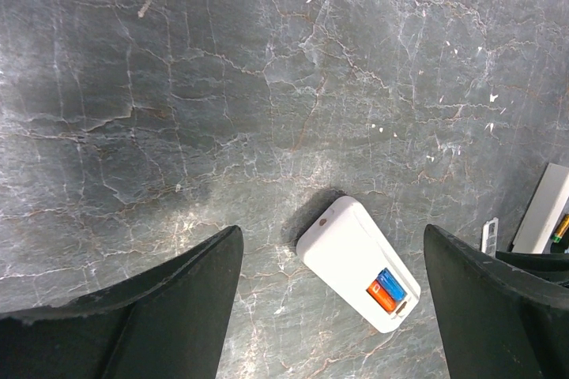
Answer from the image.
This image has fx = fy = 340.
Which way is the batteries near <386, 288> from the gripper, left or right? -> Right.
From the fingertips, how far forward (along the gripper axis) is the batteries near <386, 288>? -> About 2.0 cm.
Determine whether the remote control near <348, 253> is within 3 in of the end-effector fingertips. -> Yep.
